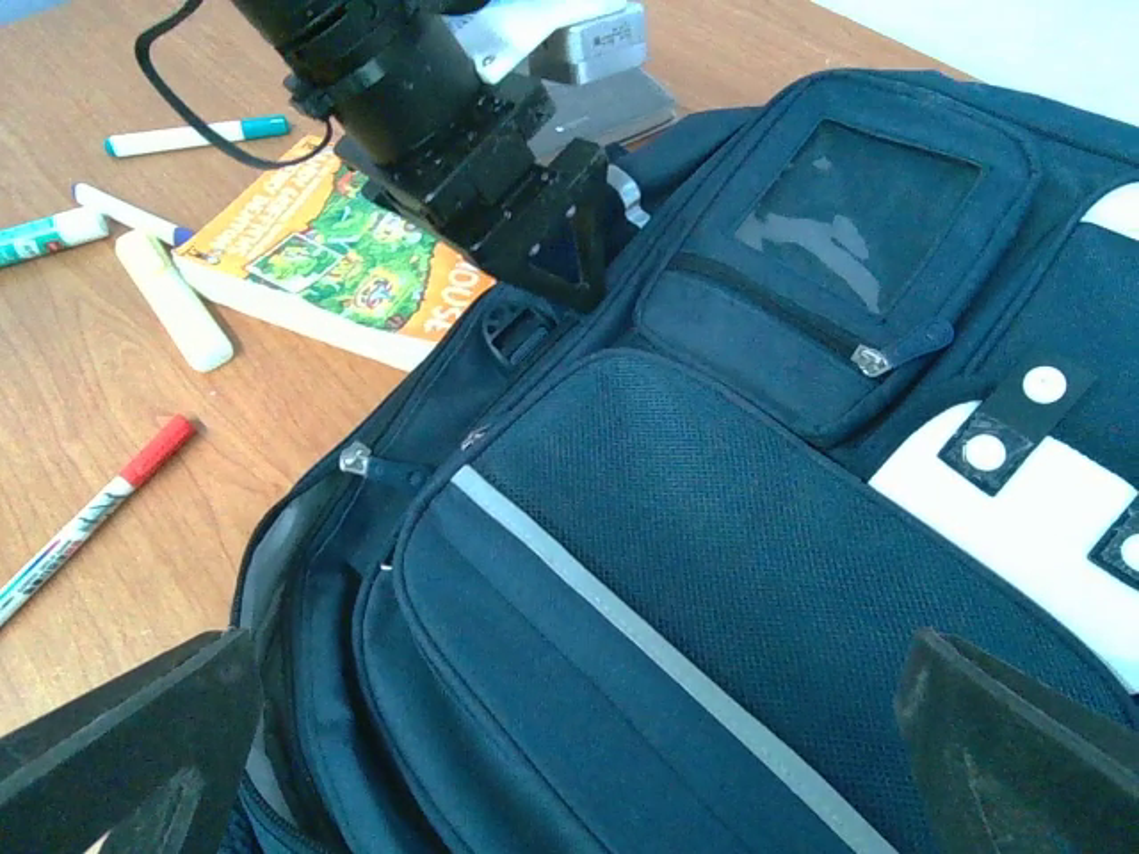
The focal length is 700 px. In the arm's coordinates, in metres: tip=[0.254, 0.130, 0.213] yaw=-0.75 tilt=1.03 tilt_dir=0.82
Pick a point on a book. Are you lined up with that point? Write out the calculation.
Book: at (303, 257)
Spot straight below the gripper: (578, 788)
Gap right in the picture ≈ -0.156 m
Gap up in the picture ≈ 0.266 m
Picture right, in the arm's axes = (cos(yaw), sin(yaw)) = (cos(-0.75), sin(-0.75)) = (0.732, -0.682)
Picture up, in the arm's axes = (-sin(yaw), cos(yaw)) = (0.682, 0.732)
Move = gap right × picture right + gap up × picture up = -0.156 × (0.732, -0.682) + 0.266 × (0.682, 0.732) = (0.067, 0.301) m
New position = tip + move = (0.254, 0.130) + (0.067, 0.301) = (0.321, 0.431) m
Length of the move = √(0.067² + 0.301²) = 0.308 m
Lined up (within 0.02 m)? 0.308 ≥ 0.02, so no
